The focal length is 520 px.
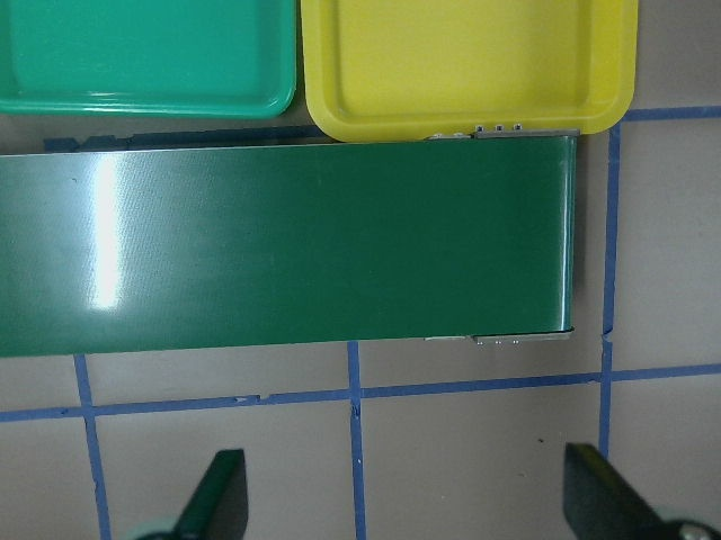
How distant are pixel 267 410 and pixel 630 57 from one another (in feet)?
1.419

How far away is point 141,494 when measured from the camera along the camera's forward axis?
49.6 centimetres

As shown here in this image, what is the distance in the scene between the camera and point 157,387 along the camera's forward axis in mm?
477

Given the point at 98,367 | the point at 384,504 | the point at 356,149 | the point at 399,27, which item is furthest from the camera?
the point at 384,504

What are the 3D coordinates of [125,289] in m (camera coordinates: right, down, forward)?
(-0.176, 0.013, 0.389)

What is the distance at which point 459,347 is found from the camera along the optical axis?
19.02 inches

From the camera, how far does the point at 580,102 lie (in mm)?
443

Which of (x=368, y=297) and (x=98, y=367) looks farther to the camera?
(x=98, y=367)

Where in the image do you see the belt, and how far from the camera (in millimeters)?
(282, 242), 388 millimeters

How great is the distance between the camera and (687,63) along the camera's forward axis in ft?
1.463

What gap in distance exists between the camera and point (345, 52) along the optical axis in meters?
0.431

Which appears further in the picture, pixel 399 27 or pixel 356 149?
pixel 399 27

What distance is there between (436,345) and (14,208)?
35.5 cm

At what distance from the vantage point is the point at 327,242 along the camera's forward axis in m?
0.390

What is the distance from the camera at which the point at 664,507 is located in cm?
52.7

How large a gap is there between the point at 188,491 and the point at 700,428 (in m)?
0.501

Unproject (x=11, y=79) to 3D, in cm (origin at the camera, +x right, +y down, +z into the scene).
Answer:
(-28.4, -15.7, 42.2)

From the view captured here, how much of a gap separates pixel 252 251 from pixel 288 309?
52mm
